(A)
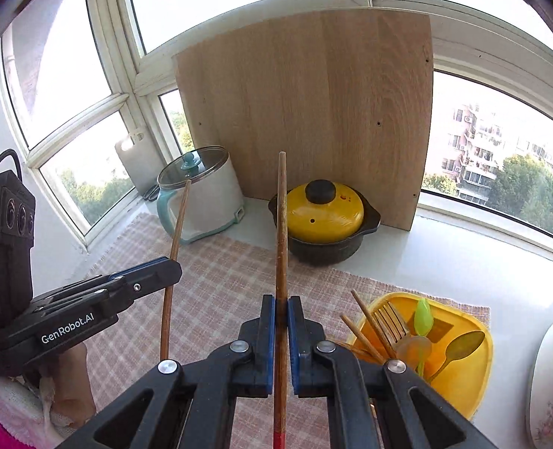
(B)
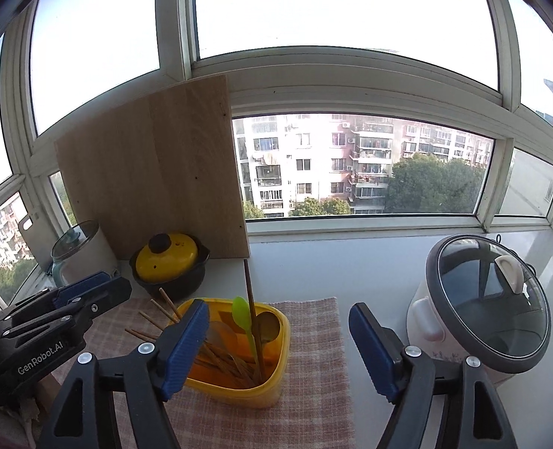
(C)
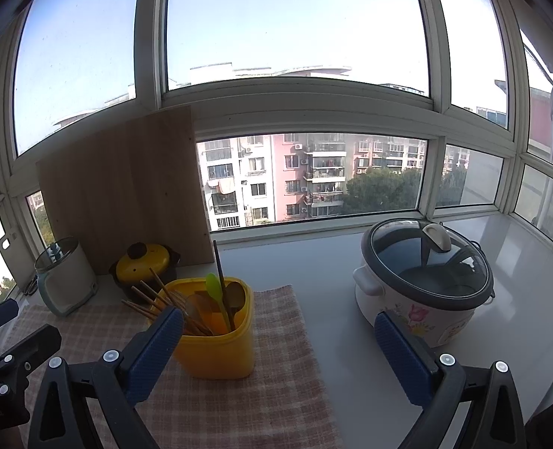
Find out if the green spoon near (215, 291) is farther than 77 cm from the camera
no

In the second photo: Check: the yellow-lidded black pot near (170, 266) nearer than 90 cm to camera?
yes

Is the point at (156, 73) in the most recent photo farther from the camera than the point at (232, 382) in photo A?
yes

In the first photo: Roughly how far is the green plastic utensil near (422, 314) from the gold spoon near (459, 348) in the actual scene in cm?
6.3

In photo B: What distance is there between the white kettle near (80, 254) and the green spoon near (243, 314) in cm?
45.5

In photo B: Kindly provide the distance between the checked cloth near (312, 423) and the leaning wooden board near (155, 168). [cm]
56.1

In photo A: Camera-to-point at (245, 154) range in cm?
52.0

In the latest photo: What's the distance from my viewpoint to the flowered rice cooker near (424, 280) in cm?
28.7

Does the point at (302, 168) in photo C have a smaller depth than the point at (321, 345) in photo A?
no

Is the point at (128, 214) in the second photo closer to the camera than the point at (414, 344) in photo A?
no

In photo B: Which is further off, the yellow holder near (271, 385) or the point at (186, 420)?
point at (186, 420)

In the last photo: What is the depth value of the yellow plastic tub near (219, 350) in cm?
25.0

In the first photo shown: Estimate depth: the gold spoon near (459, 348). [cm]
15.0

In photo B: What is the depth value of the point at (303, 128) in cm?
51.0

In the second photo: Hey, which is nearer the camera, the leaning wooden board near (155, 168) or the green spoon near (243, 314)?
green spoon

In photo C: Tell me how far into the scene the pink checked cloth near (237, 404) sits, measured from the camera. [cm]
27.1

